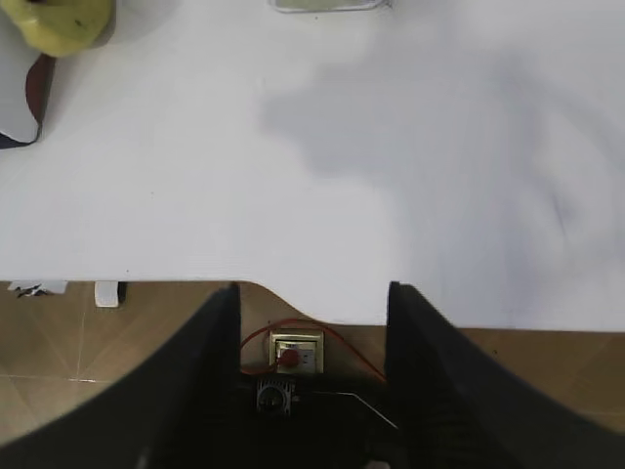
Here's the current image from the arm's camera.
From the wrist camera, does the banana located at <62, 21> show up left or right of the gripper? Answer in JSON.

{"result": "left"}

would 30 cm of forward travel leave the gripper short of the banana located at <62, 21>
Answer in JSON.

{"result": false}

